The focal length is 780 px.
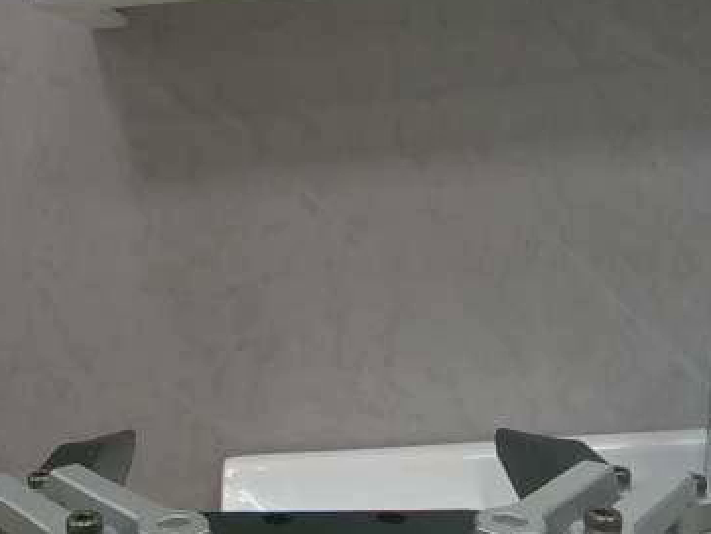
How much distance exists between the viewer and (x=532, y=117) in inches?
24.82

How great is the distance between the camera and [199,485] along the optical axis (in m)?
0.683

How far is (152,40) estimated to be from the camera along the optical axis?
1.992ft

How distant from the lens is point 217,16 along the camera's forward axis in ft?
1.984

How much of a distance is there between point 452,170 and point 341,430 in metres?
0.239

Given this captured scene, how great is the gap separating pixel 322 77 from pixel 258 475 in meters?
0.334

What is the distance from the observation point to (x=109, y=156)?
2.048 feet

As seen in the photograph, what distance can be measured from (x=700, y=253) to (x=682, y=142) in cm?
9.1

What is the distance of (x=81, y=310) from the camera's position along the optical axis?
0.649m

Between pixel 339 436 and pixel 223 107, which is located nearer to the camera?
pixel 223 107

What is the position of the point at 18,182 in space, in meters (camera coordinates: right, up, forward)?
(-0.281, 0.071, 0.626)

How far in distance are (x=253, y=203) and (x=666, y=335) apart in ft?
1.178

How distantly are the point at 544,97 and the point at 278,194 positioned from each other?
0.223 meters

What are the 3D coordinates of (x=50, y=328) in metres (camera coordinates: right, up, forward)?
(-0.264, -0.053, 0.651)

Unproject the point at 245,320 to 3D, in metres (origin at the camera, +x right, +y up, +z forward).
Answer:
(-0.094, -0.045, 0.654)

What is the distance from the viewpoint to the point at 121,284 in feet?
2.117

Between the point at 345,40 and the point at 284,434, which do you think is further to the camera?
the point at 284,434

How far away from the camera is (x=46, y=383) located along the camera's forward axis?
0.661 m

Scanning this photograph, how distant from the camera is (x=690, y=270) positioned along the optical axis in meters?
0.661

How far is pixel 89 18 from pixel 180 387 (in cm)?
31.1

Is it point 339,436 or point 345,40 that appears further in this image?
point 339,436
